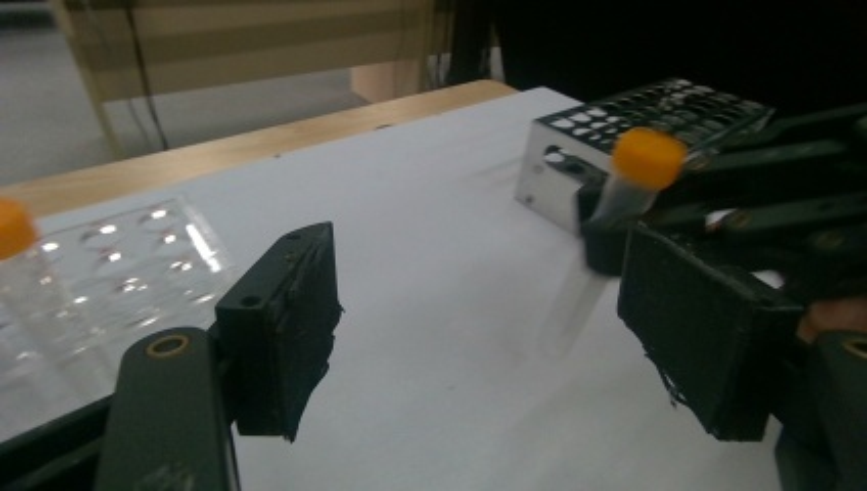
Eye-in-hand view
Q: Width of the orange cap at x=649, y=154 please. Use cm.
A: 2.1 cm
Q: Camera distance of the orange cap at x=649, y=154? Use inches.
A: 5.5 in
